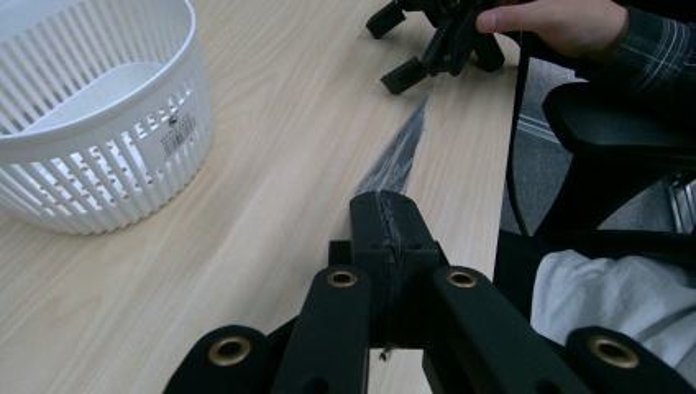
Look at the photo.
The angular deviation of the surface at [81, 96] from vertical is 19°.
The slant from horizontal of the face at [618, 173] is 86°.
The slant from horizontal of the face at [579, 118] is 13°.
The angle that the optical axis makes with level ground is 55°.
